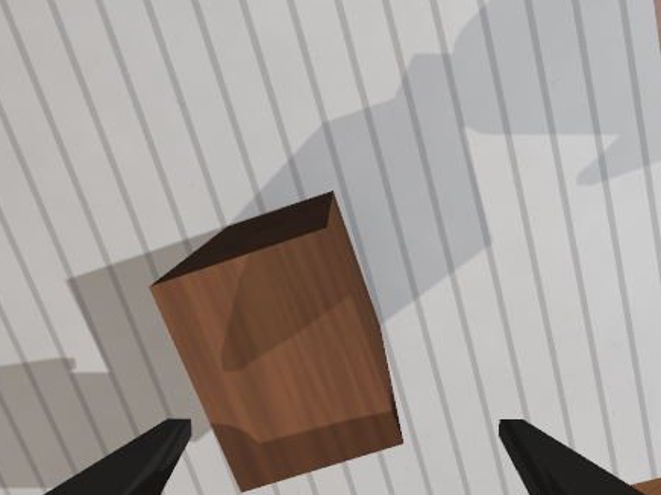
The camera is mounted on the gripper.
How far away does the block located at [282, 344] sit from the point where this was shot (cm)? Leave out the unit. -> 14.9
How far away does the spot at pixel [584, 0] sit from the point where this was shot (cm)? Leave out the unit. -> 20.2
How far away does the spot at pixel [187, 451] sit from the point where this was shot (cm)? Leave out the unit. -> 27.7
